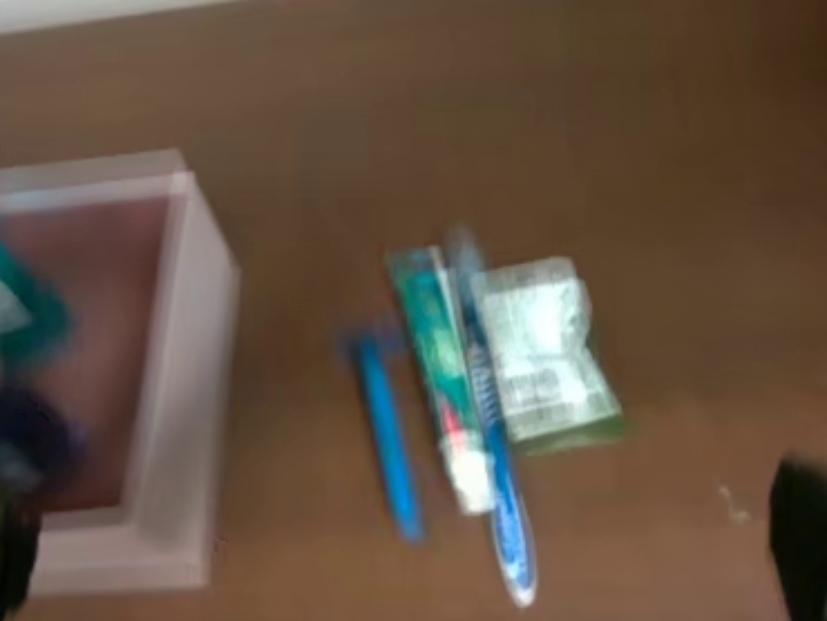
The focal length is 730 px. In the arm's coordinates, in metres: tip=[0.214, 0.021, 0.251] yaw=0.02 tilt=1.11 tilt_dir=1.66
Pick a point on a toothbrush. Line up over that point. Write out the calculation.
Toothbrush: at (508, 514)
Where the gripper would land: below the image
Gap right in the image: about 0.031 m
Gap up in the image: about 0.081 m
Image right, in the arm's axes = (cos(yaw), sin(yaw)) = (cos(0.02), sin(0.02)) = (1.000, 0.020)
Image up, in the arm's axes = (-sin(yaw), cos(yaw)) = (-0.020, 1.000)
Move = gap right * image right + gap up * image up = 0.031 * (1.000, 0.020) + 0.081 * (-0.020, 1.000) = (0.029, 0.082) m
Target = tip + move = (0.214, 0.021) + (0.029, 0.082) = (0.243, 0.103) m
Length of the move = sqrt(0.029^2 + 0.082^2) = 0.087 m
Lined up before the move (within 0.02 m)? 0.087 >= 0.02, so no
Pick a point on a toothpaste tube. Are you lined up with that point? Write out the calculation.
Toothpaste tube: at (419, 264)
Where the gripper would land: below the image
Gap right in the image: about -0.005 m
Gap up in the image: about 0.240 m
Image right, in the arm's axes = (cos(yaw), sin(yaw)) = (cos(0.02), sin(0.02)) = (1.000, 0.020)
Image up, in the arm's axes = (-sin(yaw), cos(yaw)) = (-0.020, 1.000)
Move = gap right * image right + gap up * image up = -0.005 * (1.000, 0.020) + 0.240 * (-0.020, 1.000) = (-0.010, 0.240) m
Target = tip + move = (0.214, 0.021) + (-0.010, 0.240) = (0.204, 0.261) m
Length of the move = sqrt((-0.010)^2 + 0.240^2) = 0.240 m
Lined up (within 0.02 m)? 0.240 >= 0.02, so no
